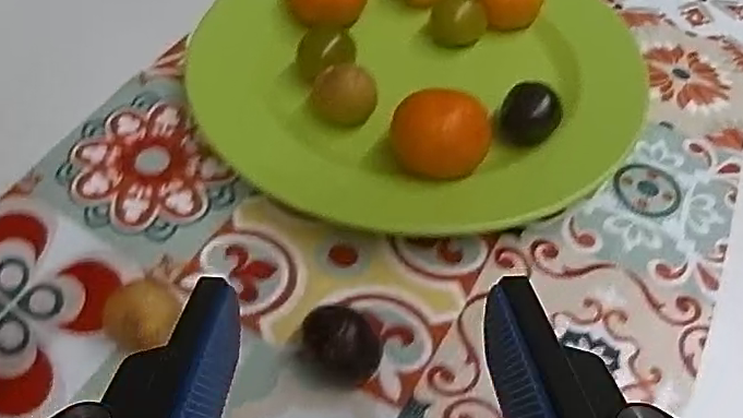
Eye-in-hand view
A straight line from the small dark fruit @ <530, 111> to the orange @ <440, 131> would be 4.7 cm long.
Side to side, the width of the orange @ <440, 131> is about 4.0 cm.
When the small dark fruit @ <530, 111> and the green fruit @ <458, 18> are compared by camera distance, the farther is the green fruit.
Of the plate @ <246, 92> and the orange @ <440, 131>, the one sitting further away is the plate.
